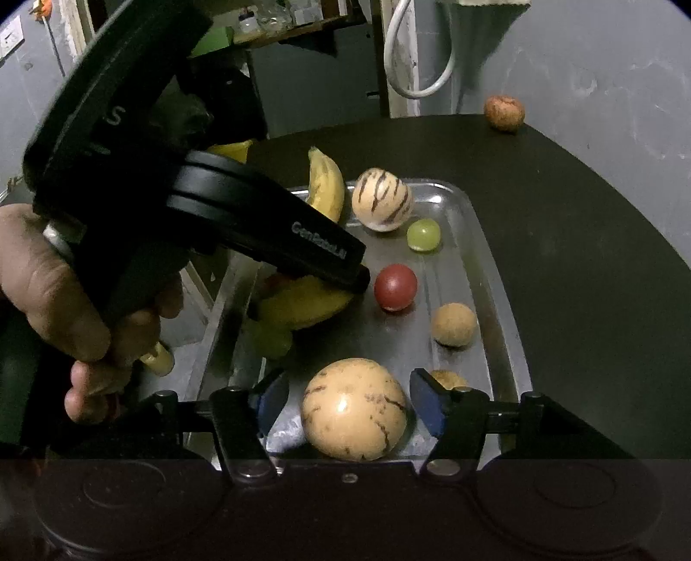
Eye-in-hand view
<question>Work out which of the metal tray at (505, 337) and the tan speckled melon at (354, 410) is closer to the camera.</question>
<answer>Going with the tan speckled melon.</answer>
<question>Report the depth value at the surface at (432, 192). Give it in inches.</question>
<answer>Its depth is about 11.9 inches.</answer>
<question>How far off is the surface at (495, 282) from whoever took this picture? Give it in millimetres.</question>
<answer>Around 212 millimetres.</answer>
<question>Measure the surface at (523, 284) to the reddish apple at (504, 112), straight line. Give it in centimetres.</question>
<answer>Around 32.6 centimetres.</answer>
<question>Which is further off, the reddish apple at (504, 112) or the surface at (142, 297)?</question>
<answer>The reddish apple at (504, 112) is further away.</answer>
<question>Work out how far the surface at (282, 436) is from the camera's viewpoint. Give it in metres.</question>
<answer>About 0.175 metres from the camera.</answer>
